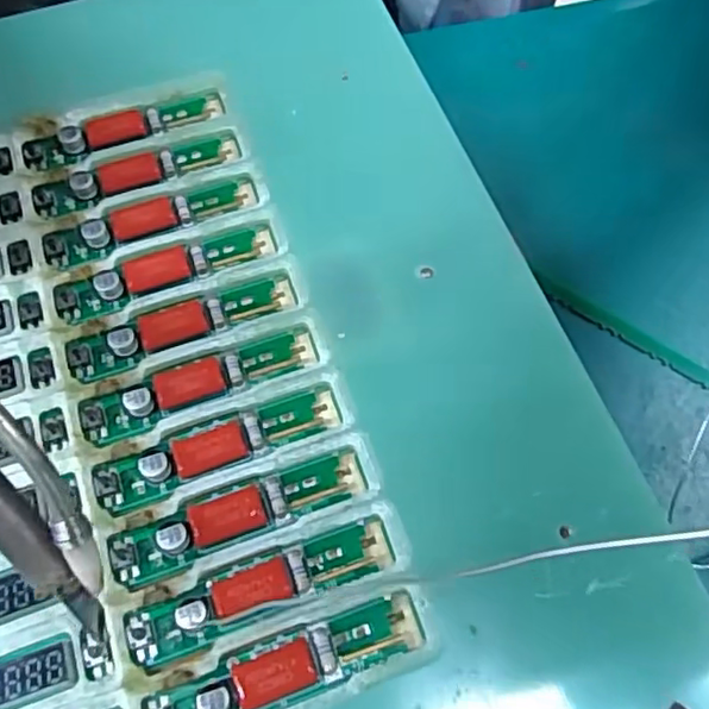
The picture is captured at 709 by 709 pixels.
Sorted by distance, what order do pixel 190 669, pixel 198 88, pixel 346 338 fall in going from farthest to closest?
pixel 198 88 → pixel 346 338 → pixel 190 669

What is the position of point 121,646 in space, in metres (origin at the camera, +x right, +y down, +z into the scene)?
(-0.047, 0.059, 0.144)

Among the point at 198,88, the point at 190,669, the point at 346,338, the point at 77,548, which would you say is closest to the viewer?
the point at 77,548

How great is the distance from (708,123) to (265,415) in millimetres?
183

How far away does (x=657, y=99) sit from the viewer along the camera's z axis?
0.795 ft

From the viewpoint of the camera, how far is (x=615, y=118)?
24.1 centimetres

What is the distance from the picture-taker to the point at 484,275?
179 millimetres

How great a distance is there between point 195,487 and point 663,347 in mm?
141

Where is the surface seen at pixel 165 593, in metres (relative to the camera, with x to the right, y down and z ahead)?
(-0.039, 0.050, 0.149)

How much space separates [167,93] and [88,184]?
0.039 metres

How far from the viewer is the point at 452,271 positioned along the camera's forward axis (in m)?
0.180

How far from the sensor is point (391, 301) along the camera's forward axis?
17.8cm

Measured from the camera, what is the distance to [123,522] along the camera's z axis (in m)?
0.155

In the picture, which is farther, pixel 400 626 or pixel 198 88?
pixel 198 88

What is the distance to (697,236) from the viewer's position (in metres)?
0.225

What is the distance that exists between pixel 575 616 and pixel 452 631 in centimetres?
2.5

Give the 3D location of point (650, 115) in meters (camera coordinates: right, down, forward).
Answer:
(0.100, -0.081, 0.241)

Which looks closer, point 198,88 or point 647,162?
point 198,88

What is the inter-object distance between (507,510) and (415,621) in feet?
0.100

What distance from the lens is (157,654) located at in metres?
0.147

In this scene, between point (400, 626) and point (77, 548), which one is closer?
point (77, 548)

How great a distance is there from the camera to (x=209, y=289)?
0.181 metres

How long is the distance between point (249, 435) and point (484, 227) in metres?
0.082
